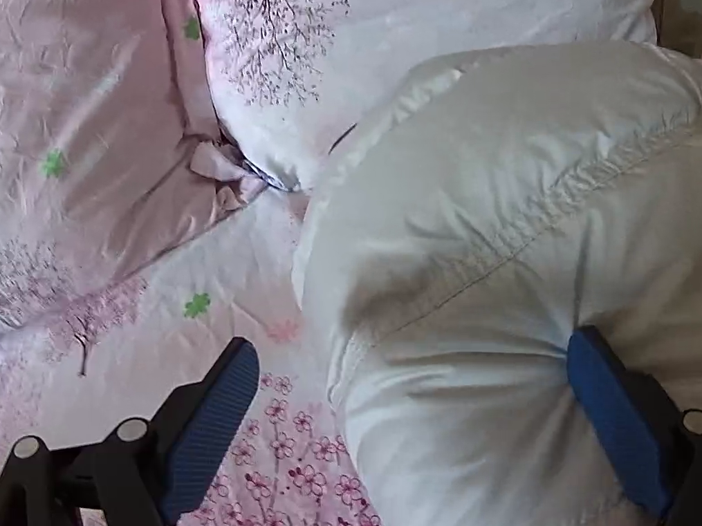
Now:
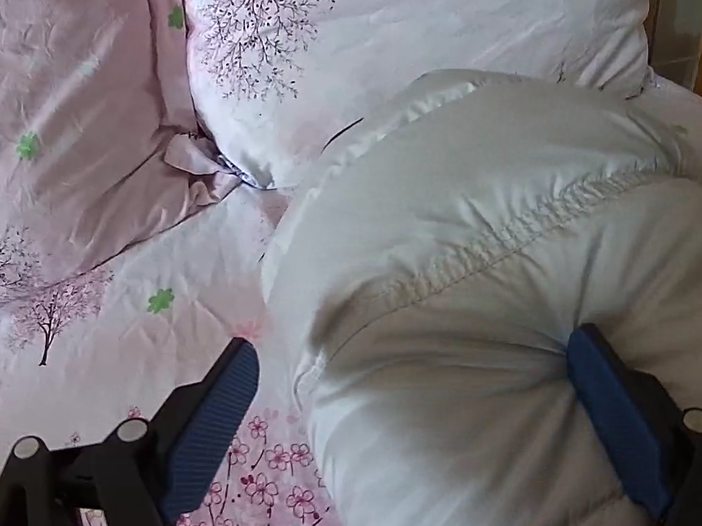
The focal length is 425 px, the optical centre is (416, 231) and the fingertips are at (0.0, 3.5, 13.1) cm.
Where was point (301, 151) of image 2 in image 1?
[324, 153]
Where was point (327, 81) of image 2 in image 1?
[346, 85]
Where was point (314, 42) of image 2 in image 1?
[332, 46]
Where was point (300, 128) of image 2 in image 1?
[322, 130]
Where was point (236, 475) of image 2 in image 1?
[284, 468]
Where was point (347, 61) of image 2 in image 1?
[364, 64]
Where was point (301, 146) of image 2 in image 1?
[324, 147]
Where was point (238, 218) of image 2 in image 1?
[267, 221]
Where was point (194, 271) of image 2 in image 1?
[228, 275]
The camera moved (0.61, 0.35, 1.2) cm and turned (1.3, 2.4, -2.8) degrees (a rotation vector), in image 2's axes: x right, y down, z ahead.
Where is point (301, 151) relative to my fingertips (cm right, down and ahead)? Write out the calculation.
Match in image 1: (324, 153)
Lens distortion: small
Corrected for the turn = (324, 153) rotated by (-1.3, -2.4, 2.8) degrees = (309, 157)
Disparity in x = 309 - 301 = 8 px, too small to triangulate
Estimated depth ≈ 34.4 cm
Right of the camera ≈ -9.7 cm
Down from the camera ≈ -6.7 cm
Offset = (right, down, depth) - fingertips = (-9.7, -6.7, 34.4) - (0.0, 3.5, 13.1) = (-9.7, -10.2, 21.3) cm
Between the fingers? no
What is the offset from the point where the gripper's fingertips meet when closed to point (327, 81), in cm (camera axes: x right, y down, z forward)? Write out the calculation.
Match in image 1: (346, 85)
Lens distortion: small
Corrected for the turn = (346, 85) rotated by (-1.3, -2.4, 2.8) degrees = (335, 91)
Disparity in y = 91 - 81 = 10 px
Pixels from centre = 91 - 231 = -140 px
Depth = (focal length · move down - pixels from centre · move ahead) / disparity = (425 · 0.35 - (-140) · 1.2) / 10 = (148.75 - (-168)) / 10 = 316.75 / 10 = 31.7 cm
Right of the camera ≈ -7.0 cm
Down from the camera ≈ -11.9 cm
Offset = (right, down, depth) - fingertips = (-7.0, -11.9, 31.7) - (0.0, 3.5, 13.1) = (-7.0, -15.4, 18.6) cm
Between the fingers? no
